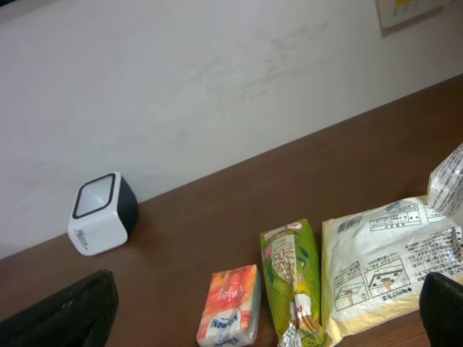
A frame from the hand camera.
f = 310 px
Where does the crinkled white plastic bag at (415, 251) sit laterally compared with the fingertips?
a) right 10.5 centimeters b) left 10.5 centimeters
-> a)
How far forward is the crinkled white plastic bag at (415, 251), measured from the fingertips along where the gripper points?
a) 10.8 centimeters b) 19.2 centimeters
-> a)
